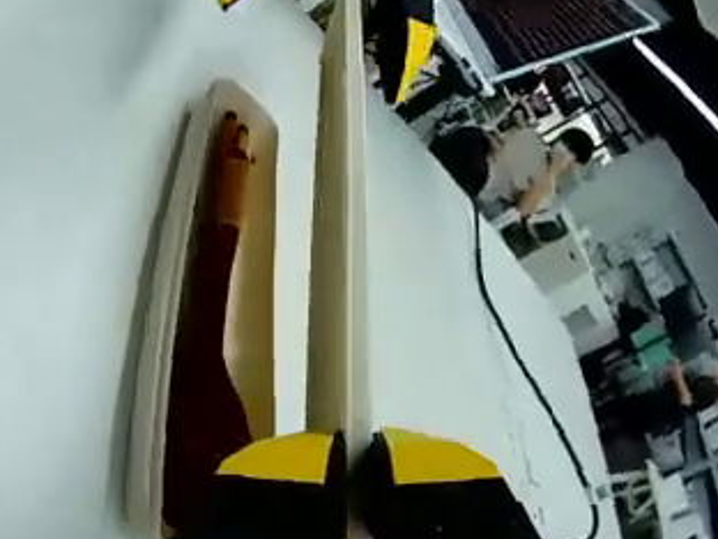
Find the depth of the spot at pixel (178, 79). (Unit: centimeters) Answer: Around 25.1 cm.
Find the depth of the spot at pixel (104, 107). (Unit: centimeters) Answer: Around 19.4 cm.
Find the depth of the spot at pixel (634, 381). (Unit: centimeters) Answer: Around 330.2 cm.
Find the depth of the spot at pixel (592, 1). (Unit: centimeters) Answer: Around 54.3 cm.
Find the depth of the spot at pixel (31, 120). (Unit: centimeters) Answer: Around 15.5 cm.
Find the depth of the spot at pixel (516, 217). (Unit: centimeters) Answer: Around 241.0 cm.
